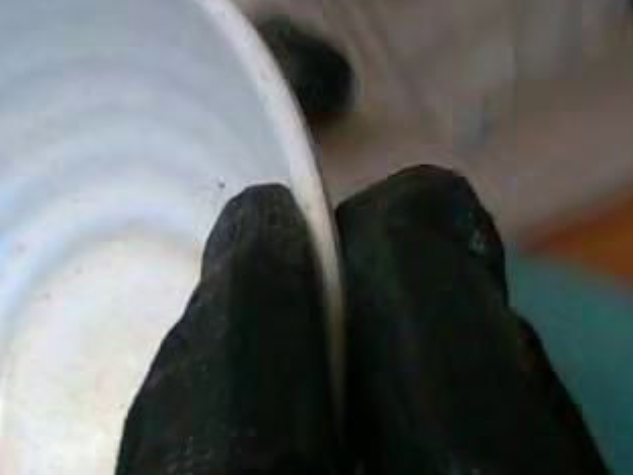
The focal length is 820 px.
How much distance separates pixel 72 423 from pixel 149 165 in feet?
0.17

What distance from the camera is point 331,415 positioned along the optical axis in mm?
66

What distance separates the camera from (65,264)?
0.17 meters

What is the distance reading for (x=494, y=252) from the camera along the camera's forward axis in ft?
0.26

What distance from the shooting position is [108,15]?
143 mm

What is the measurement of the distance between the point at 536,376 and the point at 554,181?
24.7 centimetres

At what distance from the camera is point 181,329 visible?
7.3 cm

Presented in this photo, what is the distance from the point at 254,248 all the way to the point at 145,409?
1.8cm

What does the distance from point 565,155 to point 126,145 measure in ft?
0.66

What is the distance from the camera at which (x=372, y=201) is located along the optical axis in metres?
0.09

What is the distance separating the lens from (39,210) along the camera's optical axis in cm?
17.4

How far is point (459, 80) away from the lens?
0.33m

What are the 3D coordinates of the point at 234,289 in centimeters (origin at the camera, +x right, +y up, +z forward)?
(-0.7, -0.4, 7.2)

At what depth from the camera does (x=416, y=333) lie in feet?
0.22

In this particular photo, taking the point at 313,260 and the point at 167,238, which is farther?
the point at 167,238

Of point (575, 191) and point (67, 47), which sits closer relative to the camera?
point (67, 47)

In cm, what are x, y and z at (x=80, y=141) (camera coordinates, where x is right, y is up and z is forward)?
(-4.9, 2.0, 16.5)

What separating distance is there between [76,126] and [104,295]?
0.115ft

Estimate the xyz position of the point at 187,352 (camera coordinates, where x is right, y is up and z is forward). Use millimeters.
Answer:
(-11, -9, 69)

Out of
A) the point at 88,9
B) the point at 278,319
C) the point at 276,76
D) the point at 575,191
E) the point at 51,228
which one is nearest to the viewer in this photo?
the point at 278,319

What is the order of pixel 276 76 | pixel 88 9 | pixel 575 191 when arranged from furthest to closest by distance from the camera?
pixel 575 191 > pixel 88 9 > pixel 276 76

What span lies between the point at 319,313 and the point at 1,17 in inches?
4.51
